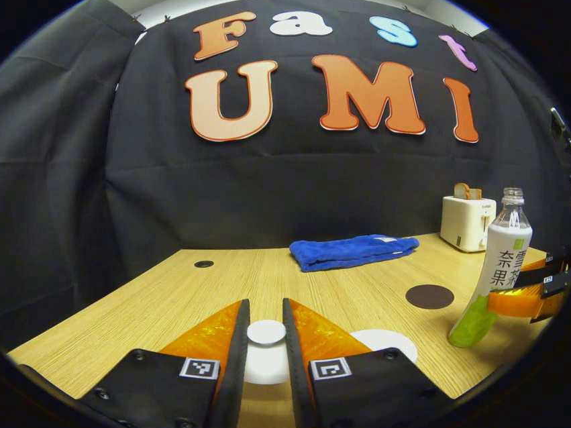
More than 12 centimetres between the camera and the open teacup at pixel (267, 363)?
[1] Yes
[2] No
2
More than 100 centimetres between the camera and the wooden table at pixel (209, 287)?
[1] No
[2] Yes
1
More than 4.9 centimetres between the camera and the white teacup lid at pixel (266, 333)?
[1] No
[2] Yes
2
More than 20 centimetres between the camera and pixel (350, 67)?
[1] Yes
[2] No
1
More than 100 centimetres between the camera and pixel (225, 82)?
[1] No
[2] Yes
1
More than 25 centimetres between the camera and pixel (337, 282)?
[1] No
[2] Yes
2
